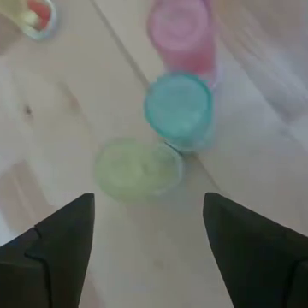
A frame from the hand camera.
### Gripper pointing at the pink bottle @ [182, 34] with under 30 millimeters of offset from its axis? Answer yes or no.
no

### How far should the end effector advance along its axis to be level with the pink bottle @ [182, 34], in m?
0.005

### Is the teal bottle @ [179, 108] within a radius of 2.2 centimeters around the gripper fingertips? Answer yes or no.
no

